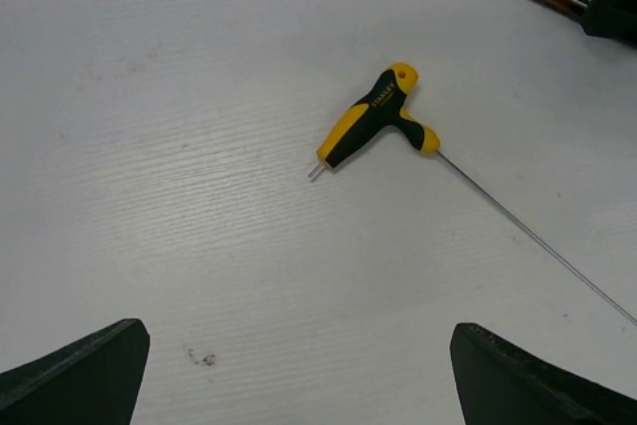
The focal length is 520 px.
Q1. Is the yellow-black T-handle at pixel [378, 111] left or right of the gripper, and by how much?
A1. 4.0 centimeters to the right.

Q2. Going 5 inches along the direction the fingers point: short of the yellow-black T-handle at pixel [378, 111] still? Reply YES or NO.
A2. YES.

